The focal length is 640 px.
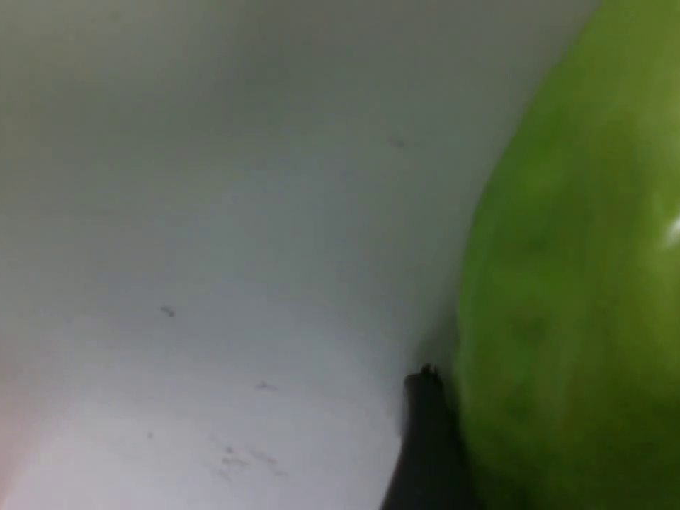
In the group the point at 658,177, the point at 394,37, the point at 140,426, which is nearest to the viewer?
the point at 658,177

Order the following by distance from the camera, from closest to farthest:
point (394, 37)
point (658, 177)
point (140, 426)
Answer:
point (658, 177), point (394, 37), point (140, 426)

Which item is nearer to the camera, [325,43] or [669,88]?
[669,88]

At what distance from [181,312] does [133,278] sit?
0.037 feet

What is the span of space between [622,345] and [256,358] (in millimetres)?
69

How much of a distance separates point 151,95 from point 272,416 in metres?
0.067

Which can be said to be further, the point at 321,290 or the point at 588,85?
the point at 321,290

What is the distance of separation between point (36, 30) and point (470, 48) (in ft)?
0.242

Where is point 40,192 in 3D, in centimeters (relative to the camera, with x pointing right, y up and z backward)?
(-5.6, 1.2, -11.9)

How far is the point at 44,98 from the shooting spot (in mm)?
113

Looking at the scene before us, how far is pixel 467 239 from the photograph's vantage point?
4.59 inches

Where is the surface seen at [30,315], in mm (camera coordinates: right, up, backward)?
(-62, -12, -127)

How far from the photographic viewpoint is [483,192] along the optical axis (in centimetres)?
11.4

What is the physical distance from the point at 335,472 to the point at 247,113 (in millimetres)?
76

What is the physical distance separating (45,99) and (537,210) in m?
0.086

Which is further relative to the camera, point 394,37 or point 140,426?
point 140,426

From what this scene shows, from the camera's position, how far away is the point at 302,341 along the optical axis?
127 millimetres

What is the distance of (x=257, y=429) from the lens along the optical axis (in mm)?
134

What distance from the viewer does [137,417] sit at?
134 millimetres

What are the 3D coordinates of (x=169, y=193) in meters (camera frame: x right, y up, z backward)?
(-0.031, 0.011, -0.118)

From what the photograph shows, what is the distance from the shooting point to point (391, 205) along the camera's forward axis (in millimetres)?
117

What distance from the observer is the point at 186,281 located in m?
0.123

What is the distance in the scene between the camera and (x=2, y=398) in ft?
0.436
